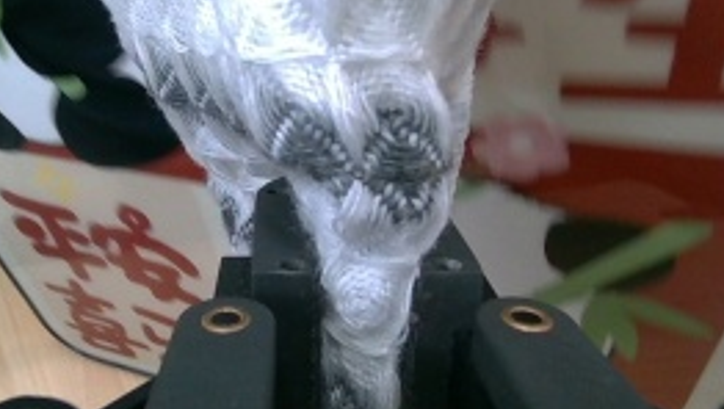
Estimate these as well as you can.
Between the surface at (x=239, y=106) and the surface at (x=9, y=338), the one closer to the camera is the surface at (x=239, y=106).
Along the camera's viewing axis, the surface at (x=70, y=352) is 32.9 centimetres out.
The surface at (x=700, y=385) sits 18.7 centimetres from the camera.
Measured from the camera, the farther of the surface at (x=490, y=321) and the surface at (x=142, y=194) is the surface at (x=142, y=194).
